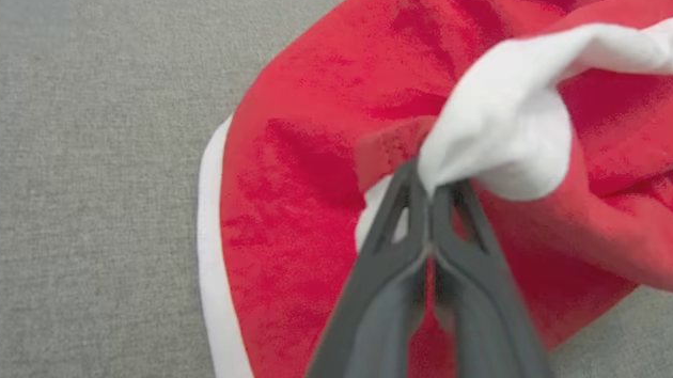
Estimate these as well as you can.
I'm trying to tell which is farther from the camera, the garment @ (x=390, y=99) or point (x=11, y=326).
The garment @ (x=390, y=99).
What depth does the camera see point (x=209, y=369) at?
17.4 centimetres.
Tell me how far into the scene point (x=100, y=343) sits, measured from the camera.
17.2 centimetres.
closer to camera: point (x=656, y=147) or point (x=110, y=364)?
Point (x=656, y=147).
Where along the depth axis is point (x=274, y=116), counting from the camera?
21.0 centimetres.
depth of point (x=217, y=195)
20.3 centimetres.
